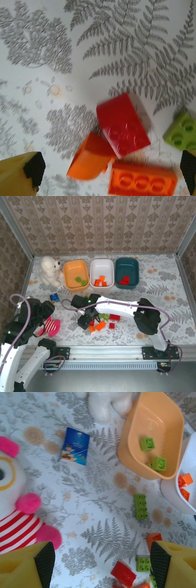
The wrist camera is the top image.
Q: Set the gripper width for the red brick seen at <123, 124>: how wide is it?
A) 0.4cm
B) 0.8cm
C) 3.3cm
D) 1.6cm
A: C
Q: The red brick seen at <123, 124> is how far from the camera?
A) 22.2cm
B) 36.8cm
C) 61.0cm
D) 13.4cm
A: D
